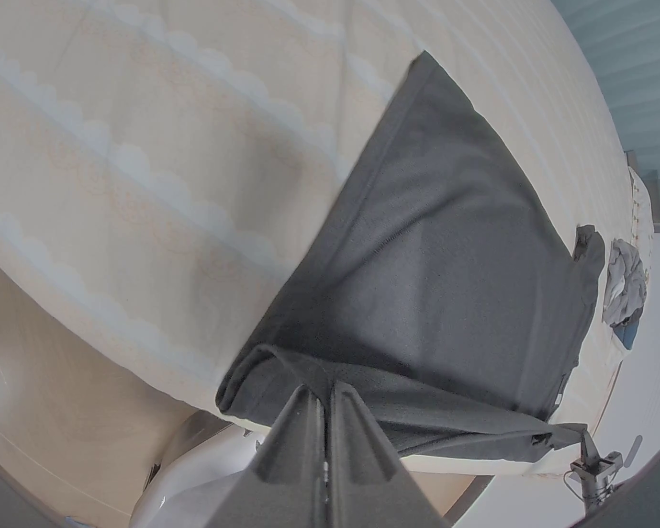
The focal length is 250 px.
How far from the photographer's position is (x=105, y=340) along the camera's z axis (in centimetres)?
11.4

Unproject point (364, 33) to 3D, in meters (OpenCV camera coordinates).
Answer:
(0.029, -0.181, 0.149)

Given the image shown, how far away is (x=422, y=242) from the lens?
174 mm

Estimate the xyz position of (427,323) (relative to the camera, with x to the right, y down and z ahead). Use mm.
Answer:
(75, 46, 184)

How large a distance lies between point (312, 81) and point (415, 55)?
10.9 centimetres

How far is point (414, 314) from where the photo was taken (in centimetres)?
17.7

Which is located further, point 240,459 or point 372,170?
point 240,459

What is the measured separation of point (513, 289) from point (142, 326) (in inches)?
12.67

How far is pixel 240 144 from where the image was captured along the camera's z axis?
0.128m

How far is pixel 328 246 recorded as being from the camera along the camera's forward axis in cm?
14.7

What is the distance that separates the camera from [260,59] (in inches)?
4.93

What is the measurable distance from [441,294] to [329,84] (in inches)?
6.83

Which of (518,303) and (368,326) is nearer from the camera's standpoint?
(368,326)

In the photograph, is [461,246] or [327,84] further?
[461,246]

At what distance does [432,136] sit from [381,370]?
0.581ft

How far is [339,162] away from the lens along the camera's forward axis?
15.0 centimetres

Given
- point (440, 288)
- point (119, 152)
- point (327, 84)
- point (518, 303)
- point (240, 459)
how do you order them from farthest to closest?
point (240, 459)
point (518, 303)
point (440, 288)
point (327, 84)
point (119, 152)

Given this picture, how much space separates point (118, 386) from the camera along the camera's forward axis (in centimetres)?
43.9

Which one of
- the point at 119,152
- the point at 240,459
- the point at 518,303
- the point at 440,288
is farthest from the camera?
the point at 240,459

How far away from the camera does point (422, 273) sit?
0.176 m

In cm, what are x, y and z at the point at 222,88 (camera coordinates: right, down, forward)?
(-6.3, -10.3, 11.9)

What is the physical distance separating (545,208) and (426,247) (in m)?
0.237

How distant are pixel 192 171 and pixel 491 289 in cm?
25.8
